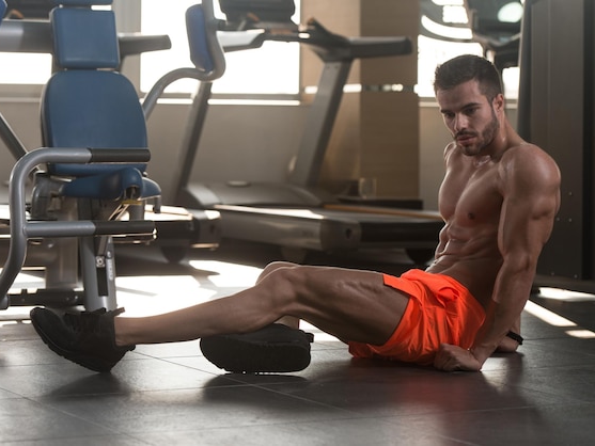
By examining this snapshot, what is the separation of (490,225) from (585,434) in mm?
1218

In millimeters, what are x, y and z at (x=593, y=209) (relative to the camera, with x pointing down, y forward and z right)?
(-58, 6857, 1285)

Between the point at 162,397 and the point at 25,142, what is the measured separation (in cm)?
776

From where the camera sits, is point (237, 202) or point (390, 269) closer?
point (390, 269)

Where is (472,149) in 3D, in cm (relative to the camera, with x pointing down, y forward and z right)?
(-20, 422, 47)

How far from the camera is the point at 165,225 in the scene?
8.52 meters

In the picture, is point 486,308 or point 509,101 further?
point 509,101

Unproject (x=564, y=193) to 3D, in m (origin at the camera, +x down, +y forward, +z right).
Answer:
(-0.13, 7.00, 1.18)

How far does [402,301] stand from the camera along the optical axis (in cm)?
402

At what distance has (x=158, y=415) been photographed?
3333mm

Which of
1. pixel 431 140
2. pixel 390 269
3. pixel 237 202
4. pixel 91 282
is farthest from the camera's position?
pixel 431 140

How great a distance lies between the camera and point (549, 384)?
3.99 metres

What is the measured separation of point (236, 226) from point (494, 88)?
603cm

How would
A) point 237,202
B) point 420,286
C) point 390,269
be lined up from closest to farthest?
point 420,286, point 390,269, point 237,202

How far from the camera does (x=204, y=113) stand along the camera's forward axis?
10.4m

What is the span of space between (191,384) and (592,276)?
3379 millimetres

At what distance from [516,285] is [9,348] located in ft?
5.36

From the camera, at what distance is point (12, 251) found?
4604 mm

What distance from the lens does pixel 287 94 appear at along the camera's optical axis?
41.3ft

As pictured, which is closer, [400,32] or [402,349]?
[402,349]

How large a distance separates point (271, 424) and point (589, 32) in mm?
4012

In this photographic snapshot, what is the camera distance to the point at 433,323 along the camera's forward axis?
13.5 feet

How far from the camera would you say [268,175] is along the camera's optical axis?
488 inches
